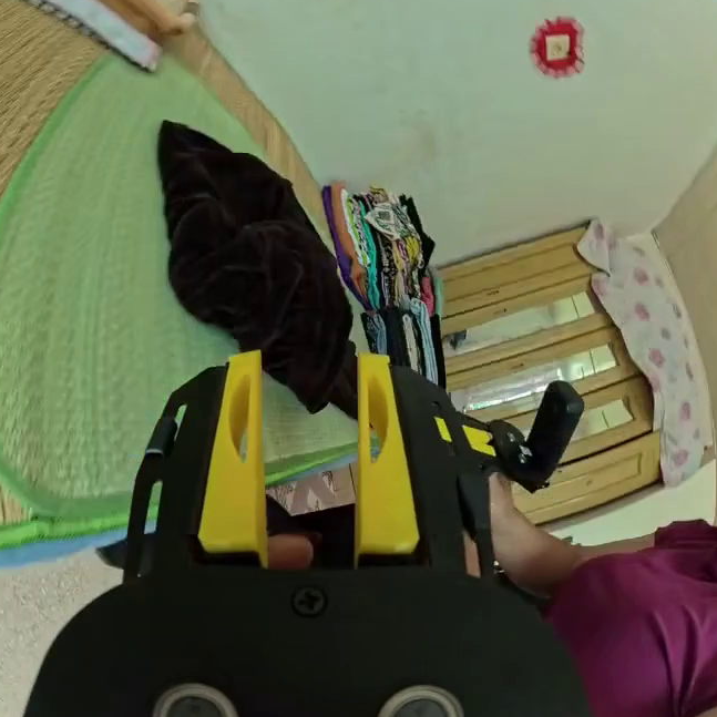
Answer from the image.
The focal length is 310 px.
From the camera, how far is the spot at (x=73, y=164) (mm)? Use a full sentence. The spot at (x=73, y=164) has a depth from the camera of 172 mm.
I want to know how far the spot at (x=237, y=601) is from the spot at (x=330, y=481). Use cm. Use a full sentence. distance from the spot at (x=237, y=601) to the spot at (x=330, y=481) is roughly 192.5 cm
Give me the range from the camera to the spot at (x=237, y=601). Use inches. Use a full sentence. In this image, the depth of the spot at (x=237, y=601) is roughly 1.7 in.
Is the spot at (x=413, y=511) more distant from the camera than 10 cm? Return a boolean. False
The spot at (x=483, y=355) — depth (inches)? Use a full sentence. From the viewpoint of this photo, the spot at (x=483, y=355) is 80.4 in away.
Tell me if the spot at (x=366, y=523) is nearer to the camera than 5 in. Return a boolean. True
